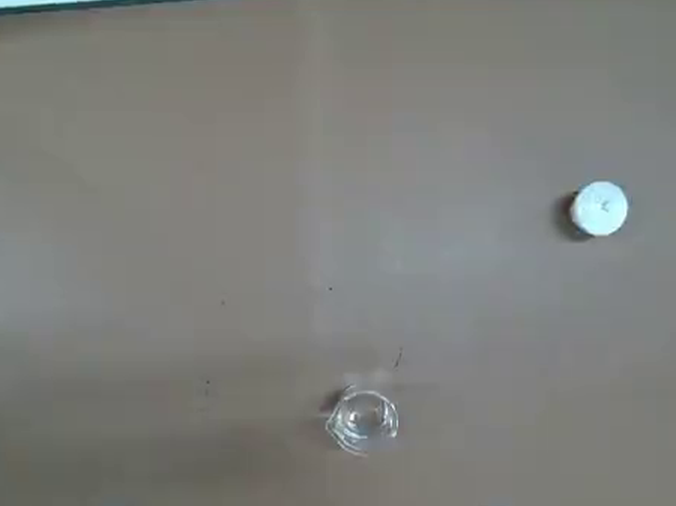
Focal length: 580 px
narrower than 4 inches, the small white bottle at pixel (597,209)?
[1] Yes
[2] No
1
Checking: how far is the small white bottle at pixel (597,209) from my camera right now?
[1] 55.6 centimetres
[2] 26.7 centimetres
1
